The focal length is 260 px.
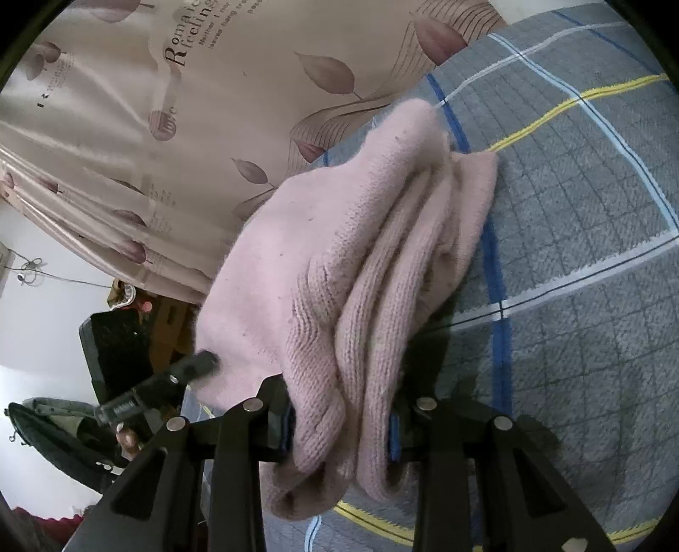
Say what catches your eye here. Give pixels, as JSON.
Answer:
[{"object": "blanket", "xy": [573, 212]}]

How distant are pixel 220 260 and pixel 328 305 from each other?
0.842 metres

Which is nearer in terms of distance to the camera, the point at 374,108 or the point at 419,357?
the point at 419,357

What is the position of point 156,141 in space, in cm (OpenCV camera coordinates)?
(-38.0, -30.3, 38.0)

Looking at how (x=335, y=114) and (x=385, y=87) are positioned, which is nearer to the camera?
(x=385, y=87)

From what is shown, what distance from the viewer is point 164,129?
0.358m

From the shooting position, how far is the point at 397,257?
0.318 ft

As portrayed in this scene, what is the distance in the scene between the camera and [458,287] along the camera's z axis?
0.400 feet

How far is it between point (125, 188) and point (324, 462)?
2.414 feet

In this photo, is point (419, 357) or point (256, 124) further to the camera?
point (256, 124)

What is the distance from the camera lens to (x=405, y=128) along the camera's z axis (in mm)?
101

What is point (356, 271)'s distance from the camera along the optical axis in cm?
9.2

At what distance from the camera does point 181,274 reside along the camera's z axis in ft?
2.846

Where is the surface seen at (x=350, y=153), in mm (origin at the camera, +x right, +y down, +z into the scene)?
(15, -177, 314)

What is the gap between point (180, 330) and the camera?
112.5 centimetres

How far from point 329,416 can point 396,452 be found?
24 mm

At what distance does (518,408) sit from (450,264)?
0.245 ft

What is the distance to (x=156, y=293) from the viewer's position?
1.027 m
